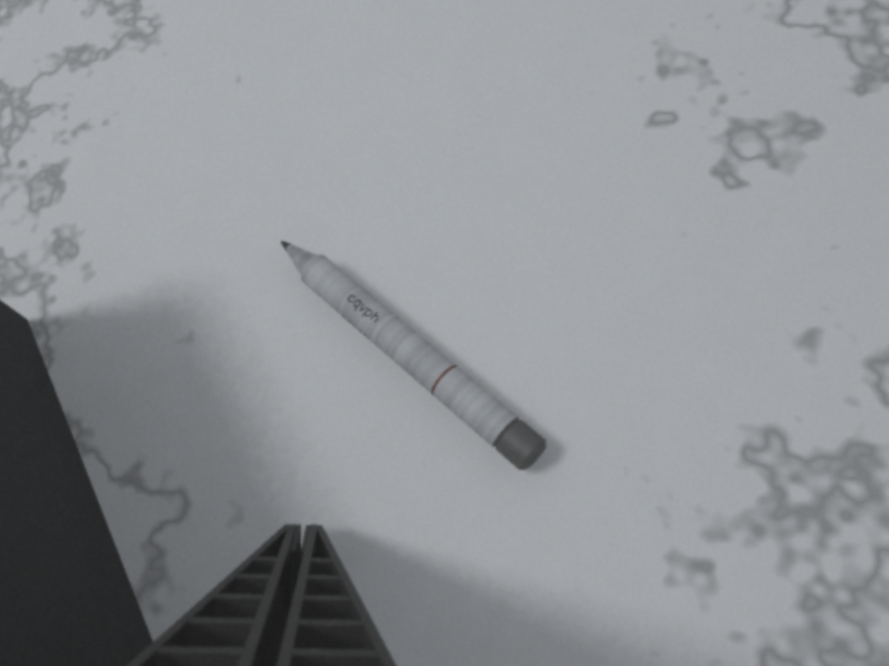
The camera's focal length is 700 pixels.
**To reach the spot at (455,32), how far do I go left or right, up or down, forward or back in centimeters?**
4.2cm to the right, 13.5cm up, 7.2cm forward

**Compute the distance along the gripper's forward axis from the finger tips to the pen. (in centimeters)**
1.3cm

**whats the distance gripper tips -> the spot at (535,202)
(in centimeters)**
10.7cm

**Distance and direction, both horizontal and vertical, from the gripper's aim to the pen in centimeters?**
2.7cm to the right, 4.3cm up

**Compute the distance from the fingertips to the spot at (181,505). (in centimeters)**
3.6cm

